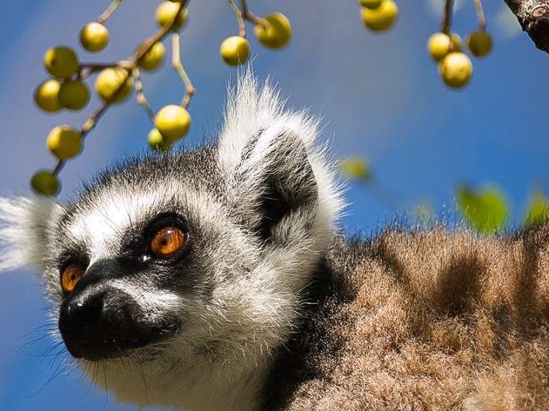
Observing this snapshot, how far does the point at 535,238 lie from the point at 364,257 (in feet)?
2.57

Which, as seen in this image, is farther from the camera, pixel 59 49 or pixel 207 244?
pixel 207 244

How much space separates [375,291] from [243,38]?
1213 mm

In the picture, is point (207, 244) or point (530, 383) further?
point (207, 244)

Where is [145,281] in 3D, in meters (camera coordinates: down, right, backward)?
(0.34, -0.58, -3.79)

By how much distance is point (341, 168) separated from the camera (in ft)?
14.5

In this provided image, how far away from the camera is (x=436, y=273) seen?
143 inches

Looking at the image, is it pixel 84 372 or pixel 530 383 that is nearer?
pixel 530 383

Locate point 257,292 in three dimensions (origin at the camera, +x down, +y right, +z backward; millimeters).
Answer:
(399, -80, -3888)

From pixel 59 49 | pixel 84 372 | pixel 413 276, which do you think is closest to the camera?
pixel 59 49

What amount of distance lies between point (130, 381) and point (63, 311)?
0.68m

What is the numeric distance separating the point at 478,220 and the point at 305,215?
111 centimetres

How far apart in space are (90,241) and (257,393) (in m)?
1.11

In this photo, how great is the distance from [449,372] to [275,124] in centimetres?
156

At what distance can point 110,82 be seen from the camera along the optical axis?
3268mm

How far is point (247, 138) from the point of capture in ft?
14.0

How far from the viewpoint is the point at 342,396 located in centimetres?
338

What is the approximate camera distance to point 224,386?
3.96 metres

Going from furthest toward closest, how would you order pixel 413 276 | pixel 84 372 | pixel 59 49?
pixel 84 372, pixel 413 276, pixel 59 49

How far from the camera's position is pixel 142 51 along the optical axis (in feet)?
10.6

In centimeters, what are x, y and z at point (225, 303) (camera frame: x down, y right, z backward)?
(45, -22, -386)

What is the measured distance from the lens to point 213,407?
4.11 m

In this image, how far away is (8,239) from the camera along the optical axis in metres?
5.10
